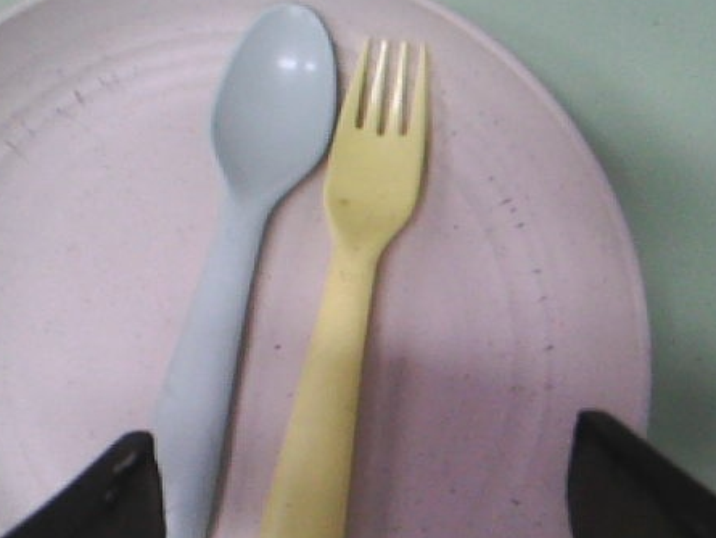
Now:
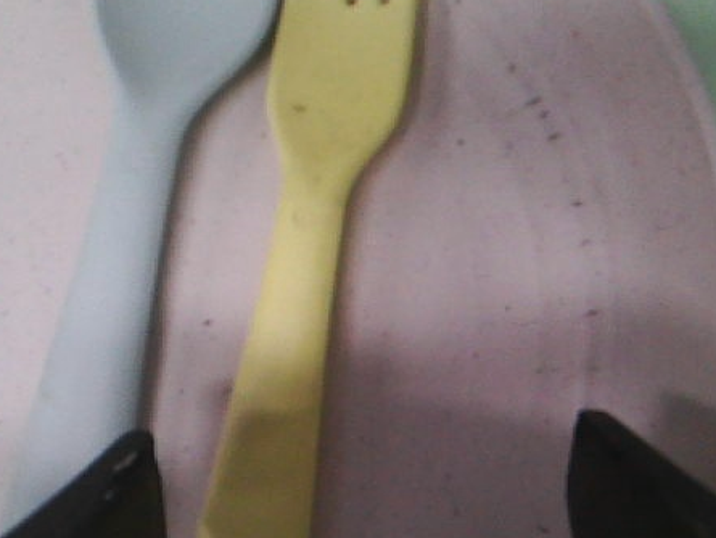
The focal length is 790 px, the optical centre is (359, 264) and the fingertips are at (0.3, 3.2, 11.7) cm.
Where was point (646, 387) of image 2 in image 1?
[585, 399]
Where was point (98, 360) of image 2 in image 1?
[205, 368]
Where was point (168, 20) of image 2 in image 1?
[258, 142]
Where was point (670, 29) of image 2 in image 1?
[592, 157]
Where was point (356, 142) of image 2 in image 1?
[383, 225]
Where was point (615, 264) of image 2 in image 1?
[563, 313]
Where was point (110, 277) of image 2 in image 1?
[215, 312]
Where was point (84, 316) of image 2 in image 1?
[197, 338]
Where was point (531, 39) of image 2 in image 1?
[503, 160]
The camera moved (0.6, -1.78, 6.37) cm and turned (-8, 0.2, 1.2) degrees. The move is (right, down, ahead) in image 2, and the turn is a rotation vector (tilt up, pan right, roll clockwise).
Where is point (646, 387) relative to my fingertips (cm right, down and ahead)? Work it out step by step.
Match in image 1: (585, 399)
Lens distortion: small
With the camera's turn undone = (585, 399) rotated by (8, -0.2, -1.2) degrees = (581, 283)
Parallax in y = 283 - 387 = -104 px
Pixels from centre = 283 - 264 = 19 px
Depth = (focal length * move down - pixels from centre * move ahead) / parallax = (790 * (-1.78) - 19 * 6.37) / (-104) = (-1406.2 - 121.03) / (-104) = -1527.23 / (-104) = 14.7 cm
Right of the camera = (x - centre x) * depth / focal length = (646 - 359) * 14.7 / 790 = 5.3 cm
Down from the camera = (y - centre y) * depth / focal length = (387 - 264) * 14.7 / 790 = 2.3 cm
From the fingertips = (right, down, depth) - fingertips = (5.3, 2.3, 14.7) - (0.3, 3.2, 11.7) = (5.0, -0.9, 3.0) cm
Is that point where the fingertips would close? no
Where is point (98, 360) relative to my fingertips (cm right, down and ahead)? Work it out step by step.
Match in image 1: (205, 368)
Lens distortion: small
With the camera's turn undone = (205, 368) rotated by (8, -0.2, -1.2) degrees = (205, 260)
Parallax in x = 205 - 98 = 107 px
Pixels from centre = 205 - 359 = -154 px
Depth = (focal length * move right - pixels from centre * move ahead) / parallax = (790 * 0.6 - (-154) * 6.37) / 107 = (474 - (-980.98)) / 107 = 1454.98 / 107 = 13.6 cm
Right of the camera = (x - centre x) * depth / focal length = (98 - 359) * 13.6 / 790 = -4.5 cm
Down from the camera = (y - centre y) * depth / focal length = (360 - 264) * 13.6 / 790 = 1.7 cm
From the fingertips = (right, down, depth) - fingertips = (-4.5, 1.7, 13.6) - (0.3, 3.2, 11.7) = (-4.8, -1.5, 1.9) cm
Is that point where the fingertips would close? no
